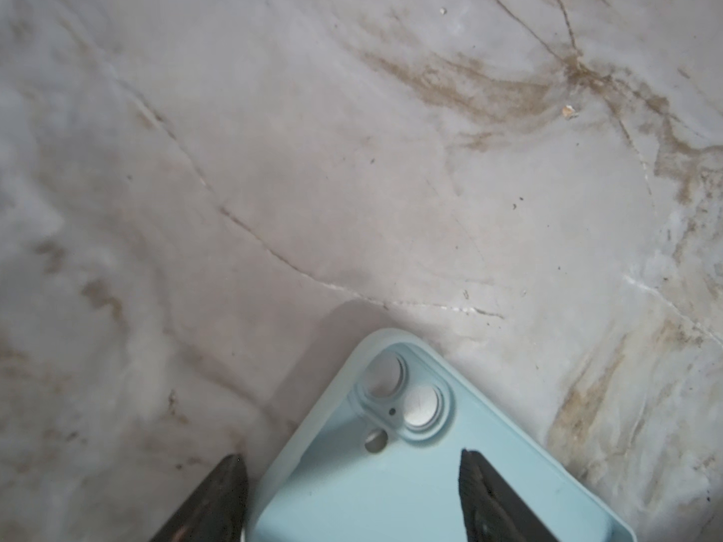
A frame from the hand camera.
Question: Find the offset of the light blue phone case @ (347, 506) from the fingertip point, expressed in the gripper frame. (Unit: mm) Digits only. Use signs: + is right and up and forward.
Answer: -1, -20, 5

